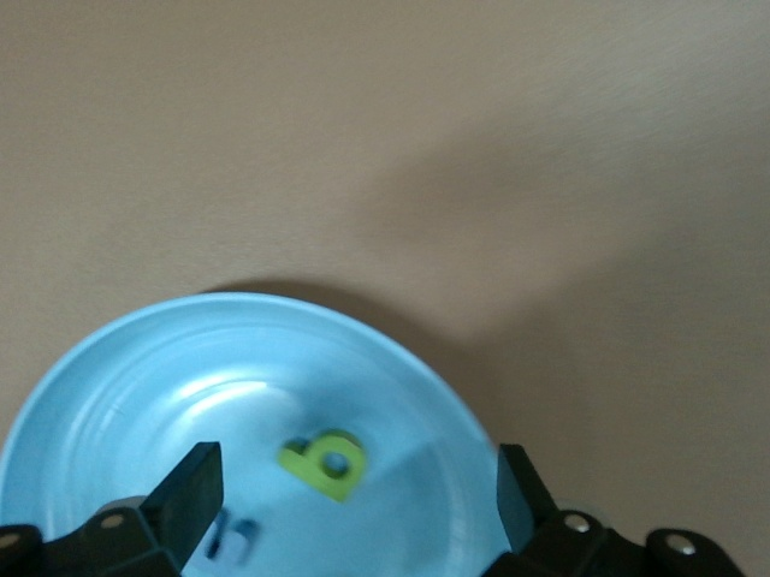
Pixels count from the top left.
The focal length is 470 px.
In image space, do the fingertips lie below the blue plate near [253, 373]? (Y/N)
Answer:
Y.
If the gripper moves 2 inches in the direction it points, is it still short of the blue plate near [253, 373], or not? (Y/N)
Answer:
N.
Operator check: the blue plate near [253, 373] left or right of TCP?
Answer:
That's left.
